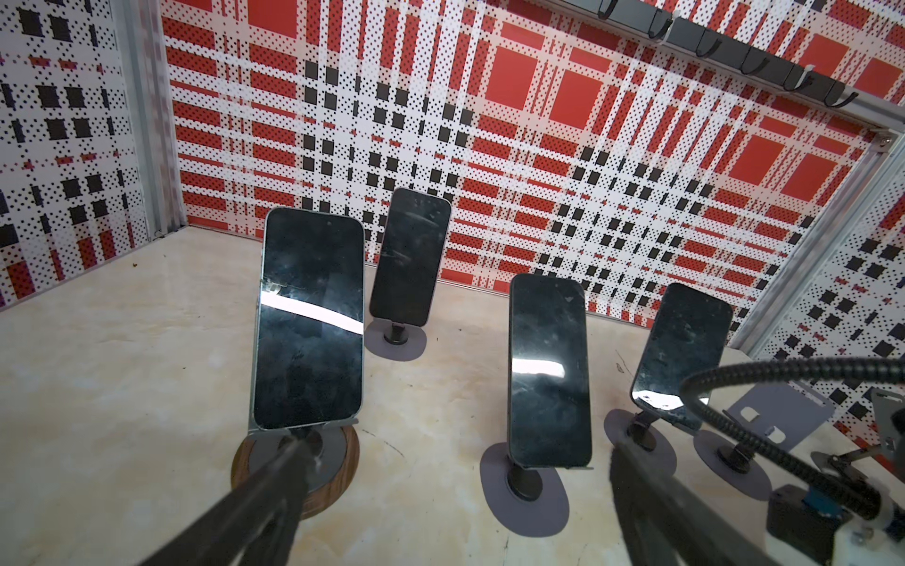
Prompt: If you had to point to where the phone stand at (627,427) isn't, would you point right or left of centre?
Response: left

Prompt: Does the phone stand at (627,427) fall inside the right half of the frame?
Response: yes

